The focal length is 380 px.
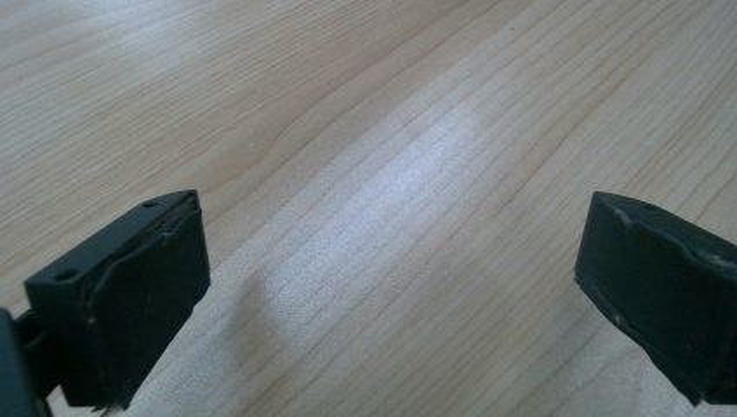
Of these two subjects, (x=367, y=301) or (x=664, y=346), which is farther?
(x=367, y=301)

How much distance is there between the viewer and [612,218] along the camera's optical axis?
0.079 metres

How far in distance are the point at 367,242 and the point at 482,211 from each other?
0.040 metres

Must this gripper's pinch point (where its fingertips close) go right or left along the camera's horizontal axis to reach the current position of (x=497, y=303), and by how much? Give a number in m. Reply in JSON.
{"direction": "right", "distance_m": 0.029}

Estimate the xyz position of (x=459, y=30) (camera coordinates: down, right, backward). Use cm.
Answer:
(-7.7, 3.9, -16.2)

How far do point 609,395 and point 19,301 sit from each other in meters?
0.171

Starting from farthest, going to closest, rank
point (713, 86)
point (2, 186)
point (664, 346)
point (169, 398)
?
1. point (713, 86)
2. point (2, 186)
3. point (169, 398)
4. point (664, 346)

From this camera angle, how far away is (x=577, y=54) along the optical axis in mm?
156

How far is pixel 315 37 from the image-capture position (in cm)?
16.0

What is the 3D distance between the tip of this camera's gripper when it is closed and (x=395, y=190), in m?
0.019

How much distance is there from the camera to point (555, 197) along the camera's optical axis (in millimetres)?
127

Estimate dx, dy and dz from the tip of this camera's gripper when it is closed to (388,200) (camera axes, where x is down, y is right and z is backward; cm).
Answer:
(-0.5, -0.3, -1.5)

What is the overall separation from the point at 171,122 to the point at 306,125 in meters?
0.051

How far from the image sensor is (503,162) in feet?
0.437

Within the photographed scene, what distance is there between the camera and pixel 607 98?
0.479ft

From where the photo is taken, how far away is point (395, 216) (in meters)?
0.124

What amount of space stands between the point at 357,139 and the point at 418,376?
0.081 metres

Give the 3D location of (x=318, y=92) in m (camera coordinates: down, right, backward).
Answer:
(-0.045, -0.019, -0.146)

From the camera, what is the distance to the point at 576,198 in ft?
0.417

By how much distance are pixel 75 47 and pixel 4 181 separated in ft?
0.211

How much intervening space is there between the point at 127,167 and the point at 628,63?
198 millimetres

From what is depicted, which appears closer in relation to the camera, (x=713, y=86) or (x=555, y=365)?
(x=555, y=365)

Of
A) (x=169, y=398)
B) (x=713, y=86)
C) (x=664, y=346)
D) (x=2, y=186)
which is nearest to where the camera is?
(x=664, y=346)

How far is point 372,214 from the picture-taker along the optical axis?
124 mm

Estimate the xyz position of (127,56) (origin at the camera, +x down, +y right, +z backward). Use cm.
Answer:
(-6.3, -9.9, -15.4)

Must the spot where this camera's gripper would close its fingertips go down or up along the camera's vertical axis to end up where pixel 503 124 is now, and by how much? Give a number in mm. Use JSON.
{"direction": "up", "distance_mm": 34}

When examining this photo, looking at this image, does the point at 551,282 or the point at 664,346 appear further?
the point at 551,282
